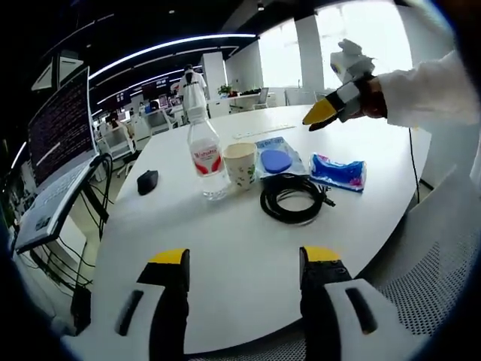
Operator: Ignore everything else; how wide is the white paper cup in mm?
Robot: 54
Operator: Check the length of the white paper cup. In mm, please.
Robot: 94
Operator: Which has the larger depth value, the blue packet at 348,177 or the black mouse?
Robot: black mouse
